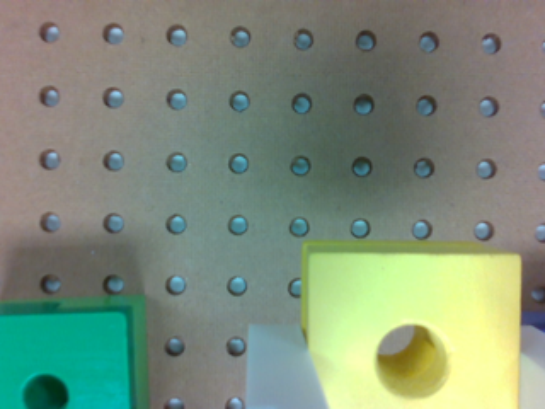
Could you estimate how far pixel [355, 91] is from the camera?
~8.3 in

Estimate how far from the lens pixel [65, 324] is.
~7.2 in

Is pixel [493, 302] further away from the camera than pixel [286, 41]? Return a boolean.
false

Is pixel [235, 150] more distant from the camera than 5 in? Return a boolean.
true

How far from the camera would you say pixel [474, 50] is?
~8.3 in

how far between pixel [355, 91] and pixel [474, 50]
~2.0 in

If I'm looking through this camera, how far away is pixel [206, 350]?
~8.4 in

